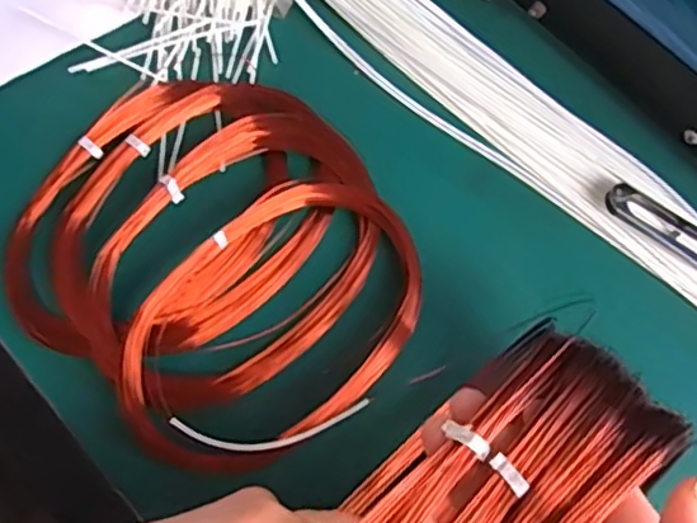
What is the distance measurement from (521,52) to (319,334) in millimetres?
208

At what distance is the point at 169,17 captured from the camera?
1.404 ft

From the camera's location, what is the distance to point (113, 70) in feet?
1.389

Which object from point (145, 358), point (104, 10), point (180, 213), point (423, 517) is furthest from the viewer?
point (104, 10)

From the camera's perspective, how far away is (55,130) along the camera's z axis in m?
0.407

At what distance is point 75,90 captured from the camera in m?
0.419

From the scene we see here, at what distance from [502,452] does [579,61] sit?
27.2cm

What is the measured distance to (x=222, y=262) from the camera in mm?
380

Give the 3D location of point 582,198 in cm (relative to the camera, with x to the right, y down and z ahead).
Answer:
(12.7, -3.4, 40.0)

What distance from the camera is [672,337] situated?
38.8cm

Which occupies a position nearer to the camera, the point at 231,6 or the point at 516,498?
the point at 516,498

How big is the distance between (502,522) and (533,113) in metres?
0.248

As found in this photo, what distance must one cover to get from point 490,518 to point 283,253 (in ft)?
0.617

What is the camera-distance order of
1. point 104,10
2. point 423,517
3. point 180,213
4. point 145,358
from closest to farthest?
point 423,517 < point 145,358 < point 180,213 < point 104,10

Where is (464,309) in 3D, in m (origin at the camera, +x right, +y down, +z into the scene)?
(0.063, 0.026, 0.400)

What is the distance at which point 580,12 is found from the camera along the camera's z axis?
1.339 ft

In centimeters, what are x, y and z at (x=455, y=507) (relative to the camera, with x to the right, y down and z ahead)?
(3.5, 8.0, 24.4)

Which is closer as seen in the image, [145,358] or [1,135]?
[145,358]

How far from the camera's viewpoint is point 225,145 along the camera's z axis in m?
0.389

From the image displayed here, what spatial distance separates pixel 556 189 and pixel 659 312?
0.084 meters

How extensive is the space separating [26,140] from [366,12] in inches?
8.08

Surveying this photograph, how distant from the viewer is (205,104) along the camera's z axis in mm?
405

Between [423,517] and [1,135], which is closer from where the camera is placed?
[423,517]
